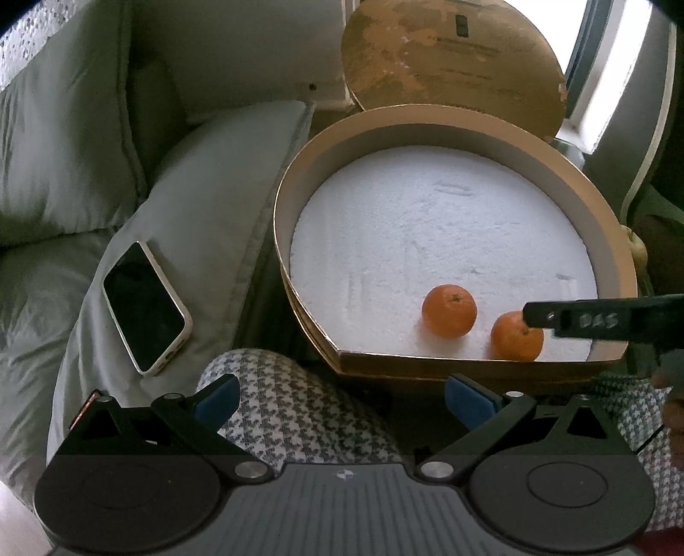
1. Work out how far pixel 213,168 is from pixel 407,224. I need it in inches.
10.5 inches
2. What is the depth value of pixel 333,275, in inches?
11.5 inches
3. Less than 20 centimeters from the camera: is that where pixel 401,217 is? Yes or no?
no
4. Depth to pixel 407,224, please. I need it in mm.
320 millimeters
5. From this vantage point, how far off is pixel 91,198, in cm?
37.1 centimeters
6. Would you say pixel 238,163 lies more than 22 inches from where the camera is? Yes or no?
no
